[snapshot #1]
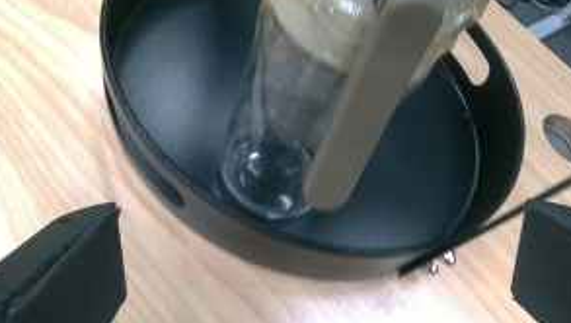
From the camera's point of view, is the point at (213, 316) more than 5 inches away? yes
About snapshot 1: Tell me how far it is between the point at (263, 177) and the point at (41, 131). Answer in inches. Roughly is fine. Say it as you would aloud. five inches
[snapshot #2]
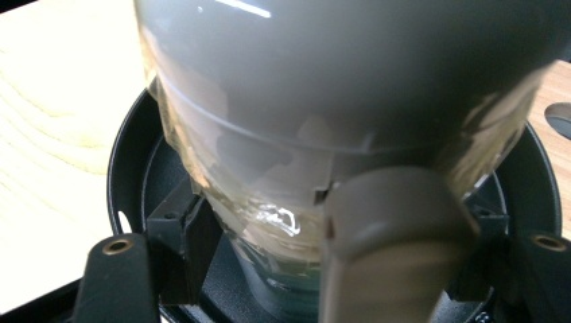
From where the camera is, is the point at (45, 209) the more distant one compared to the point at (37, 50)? no
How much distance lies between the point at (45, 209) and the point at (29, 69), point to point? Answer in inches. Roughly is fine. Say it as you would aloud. seven inches
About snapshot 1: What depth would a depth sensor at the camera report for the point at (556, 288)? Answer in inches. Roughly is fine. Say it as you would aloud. three inches
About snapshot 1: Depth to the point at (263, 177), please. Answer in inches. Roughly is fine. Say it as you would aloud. eight inches
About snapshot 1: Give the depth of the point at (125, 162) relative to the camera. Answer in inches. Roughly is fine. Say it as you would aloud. eight inches
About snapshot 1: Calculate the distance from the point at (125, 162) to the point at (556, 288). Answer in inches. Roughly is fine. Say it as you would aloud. eight inches
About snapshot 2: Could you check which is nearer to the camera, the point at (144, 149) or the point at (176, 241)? the point at (176, 241)
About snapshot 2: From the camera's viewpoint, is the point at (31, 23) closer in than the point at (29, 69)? no
